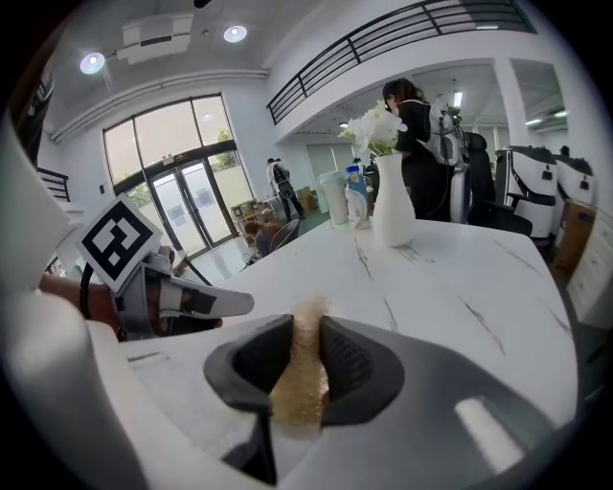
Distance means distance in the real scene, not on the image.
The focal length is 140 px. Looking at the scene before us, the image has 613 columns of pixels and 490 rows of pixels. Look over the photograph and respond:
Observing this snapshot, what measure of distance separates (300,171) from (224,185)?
2.337 meters

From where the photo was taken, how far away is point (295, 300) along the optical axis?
256 mm

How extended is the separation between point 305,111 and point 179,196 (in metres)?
3.723

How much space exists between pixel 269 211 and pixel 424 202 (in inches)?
124.22

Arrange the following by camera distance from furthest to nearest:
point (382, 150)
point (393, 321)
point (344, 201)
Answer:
point (344, 201), point (382, 150), point (393, 321)

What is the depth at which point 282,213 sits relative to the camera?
12.475 feet

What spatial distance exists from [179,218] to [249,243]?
7.058 feet

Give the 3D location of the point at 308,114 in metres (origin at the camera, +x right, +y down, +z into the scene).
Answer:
(0.019, -2.991, 2.645)

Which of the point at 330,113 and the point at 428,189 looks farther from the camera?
the point at 330,113

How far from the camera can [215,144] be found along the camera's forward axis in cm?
304.0

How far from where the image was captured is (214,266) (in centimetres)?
257.1

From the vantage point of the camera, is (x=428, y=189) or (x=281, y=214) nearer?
(x=428, y=189)

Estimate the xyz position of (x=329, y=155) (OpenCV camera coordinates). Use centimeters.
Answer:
(81.4, -332.2, 484.7)

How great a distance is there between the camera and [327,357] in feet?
0.292

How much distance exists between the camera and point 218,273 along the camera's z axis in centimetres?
226.6

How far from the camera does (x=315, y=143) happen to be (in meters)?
4.424

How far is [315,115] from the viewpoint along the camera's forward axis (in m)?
2.627
